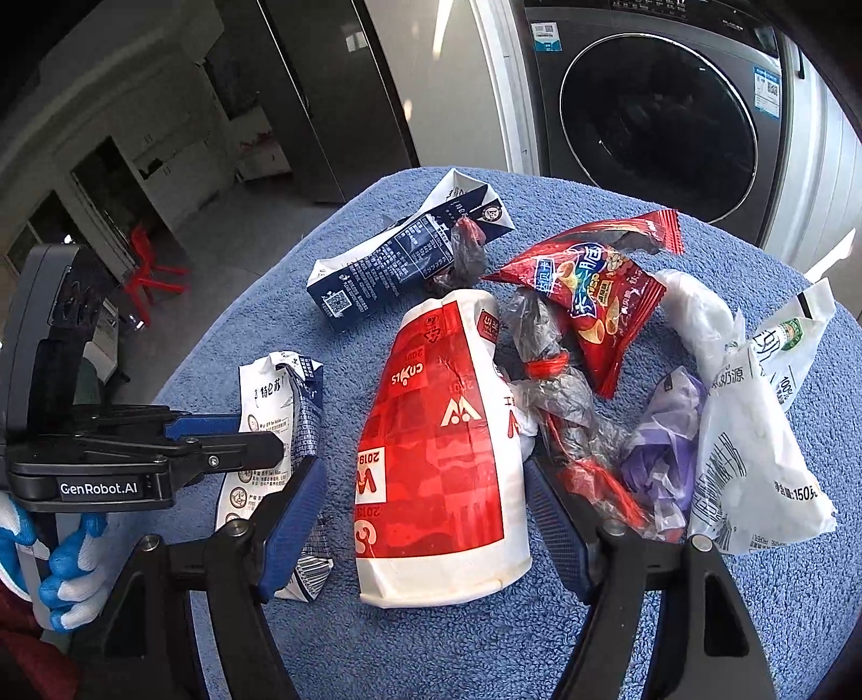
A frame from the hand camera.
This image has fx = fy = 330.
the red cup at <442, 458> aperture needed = 2.4 in.
